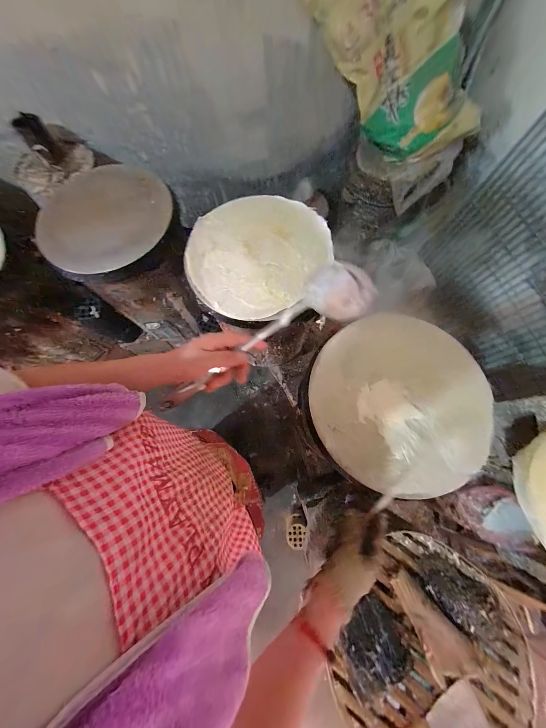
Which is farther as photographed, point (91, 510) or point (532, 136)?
point (532, 136)

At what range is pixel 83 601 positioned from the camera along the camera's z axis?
150 mm

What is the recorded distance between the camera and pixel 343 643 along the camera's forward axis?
1.485ft

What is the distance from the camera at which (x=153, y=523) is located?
212mm

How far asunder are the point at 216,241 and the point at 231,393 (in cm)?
88.7

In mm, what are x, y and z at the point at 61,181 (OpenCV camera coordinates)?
(-690, -594, 773)

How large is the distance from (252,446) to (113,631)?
1167mm

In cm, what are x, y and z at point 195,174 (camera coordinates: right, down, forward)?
(-36.5, -88.8, 111.1)

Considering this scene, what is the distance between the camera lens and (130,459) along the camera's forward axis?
0.224 metres

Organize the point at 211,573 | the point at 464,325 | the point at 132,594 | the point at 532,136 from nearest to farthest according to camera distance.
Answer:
the point at 132,594 < the point at 211,573 < the point at 532,136 < the point at 464,325

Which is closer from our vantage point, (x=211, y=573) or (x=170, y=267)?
(x=211, y=573)

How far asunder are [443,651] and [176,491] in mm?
592

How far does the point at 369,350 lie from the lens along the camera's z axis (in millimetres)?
524

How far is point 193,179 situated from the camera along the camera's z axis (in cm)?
112.9

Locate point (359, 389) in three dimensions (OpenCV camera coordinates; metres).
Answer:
(0.184, 0.054, 0.505)

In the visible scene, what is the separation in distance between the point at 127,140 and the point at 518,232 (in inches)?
63.49

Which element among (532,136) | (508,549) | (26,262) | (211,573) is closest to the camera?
(211,573)

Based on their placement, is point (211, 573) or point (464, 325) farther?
point (464, 325)

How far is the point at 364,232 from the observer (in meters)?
1.240

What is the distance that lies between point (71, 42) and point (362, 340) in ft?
3.222

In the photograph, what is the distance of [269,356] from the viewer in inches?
34.82

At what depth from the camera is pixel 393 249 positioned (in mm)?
1226

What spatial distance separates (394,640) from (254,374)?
41.59 inches
